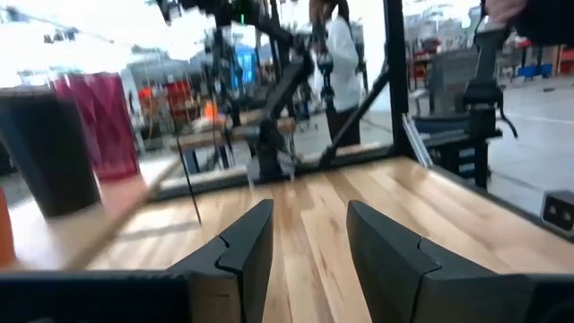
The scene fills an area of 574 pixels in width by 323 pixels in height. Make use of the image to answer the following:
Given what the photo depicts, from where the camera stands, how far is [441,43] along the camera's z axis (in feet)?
13.70

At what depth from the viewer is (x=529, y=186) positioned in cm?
233.9

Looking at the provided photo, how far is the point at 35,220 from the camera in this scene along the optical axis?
331 mm

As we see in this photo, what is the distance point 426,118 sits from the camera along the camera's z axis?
2789mm

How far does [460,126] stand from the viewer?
102.78 inches

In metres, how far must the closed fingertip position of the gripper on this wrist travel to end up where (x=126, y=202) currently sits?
0.31

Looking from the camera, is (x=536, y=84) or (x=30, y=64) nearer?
(x=30, y=64)

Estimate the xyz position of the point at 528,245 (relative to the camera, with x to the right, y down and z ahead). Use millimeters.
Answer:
(308, 105, 370)

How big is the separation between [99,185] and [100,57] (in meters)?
5.02

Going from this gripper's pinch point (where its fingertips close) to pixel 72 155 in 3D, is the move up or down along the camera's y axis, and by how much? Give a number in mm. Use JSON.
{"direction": "up", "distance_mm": 28}

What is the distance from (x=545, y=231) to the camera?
39.1cm

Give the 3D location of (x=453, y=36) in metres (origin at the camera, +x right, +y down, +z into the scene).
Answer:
(2.348, -1.821, 4.109)

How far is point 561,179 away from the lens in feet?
7.69

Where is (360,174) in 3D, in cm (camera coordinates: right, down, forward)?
(17.6, 2.6, 71.3)

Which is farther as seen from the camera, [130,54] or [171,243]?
[130,54]

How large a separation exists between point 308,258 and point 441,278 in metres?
0.39

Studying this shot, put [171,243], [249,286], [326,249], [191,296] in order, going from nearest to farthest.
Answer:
[191,296], [249,286], [326,249], [171,243]

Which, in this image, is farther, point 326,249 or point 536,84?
point 536,84

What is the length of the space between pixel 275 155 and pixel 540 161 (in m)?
3.14

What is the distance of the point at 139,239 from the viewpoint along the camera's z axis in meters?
0.57

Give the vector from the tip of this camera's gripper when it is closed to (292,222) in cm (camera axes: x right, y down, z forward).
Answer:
(-0.3, 9.0, 42.7)

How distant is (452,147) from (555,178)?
7.784ft

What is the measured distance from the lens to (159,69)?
4464 millimetres

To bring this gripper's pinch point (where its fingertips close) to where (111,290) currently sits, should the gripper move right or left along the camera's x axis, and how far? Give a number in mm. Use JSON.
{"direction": "left", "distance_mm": 31}

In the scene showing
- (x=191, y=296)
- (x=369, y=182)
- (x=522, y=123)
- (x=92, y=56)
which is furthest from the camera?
(x=92, y=56)

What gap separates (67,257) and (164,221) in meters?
0.42

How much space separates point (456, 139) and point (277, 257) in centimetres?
63.1
